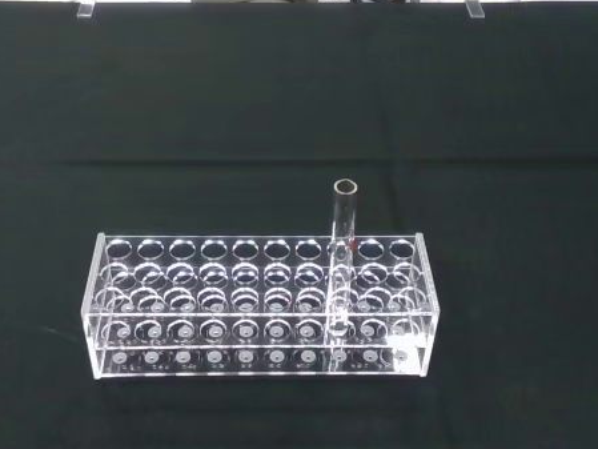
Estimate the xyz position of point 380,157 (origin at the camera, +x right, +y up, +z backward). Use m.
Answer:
(0.081, 0.067, -0.814)

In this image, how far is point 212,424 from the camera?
58.1 cm

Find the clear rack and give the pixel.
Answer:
(257, 305)

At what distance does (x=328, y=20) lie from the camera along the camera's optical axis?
1020 mm

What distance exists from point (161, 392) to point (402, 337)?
0.18 meters

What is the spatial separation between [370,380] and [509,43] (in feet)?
1.78

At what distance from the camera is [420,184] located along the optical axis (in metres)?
0.79

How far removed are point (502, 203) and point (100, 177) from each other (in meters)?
0.38

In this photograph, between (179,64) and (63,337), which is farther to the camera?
(179,64)

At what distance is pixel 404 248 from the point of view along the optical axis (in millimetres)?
623

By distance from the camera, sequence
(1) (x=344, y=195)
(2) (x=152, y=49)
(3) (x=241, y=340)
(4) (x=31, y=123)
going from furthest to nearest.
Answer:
(2) (x=152, y=49) → (4) (x=31, y=123) → (3) (x=241, y=340) → (1) (x=344, y=195)

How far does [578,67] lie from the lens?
0.95m

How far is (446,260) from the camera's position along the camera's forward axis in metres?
0.71

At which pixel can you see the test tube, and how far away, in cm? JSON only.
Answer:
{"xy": [346, 224], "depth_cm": 56.4}

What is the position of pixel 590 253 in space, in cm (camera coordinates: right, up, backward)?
(25.4, -2.5, -72.4)

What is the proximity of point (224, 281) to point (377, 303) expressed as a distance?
0.375 feet

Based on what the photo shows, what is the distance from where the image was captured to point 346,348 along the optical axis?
2.003 feet

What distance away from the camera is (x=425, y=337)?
0.59 meters

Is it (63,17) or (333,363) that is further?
(63,17)
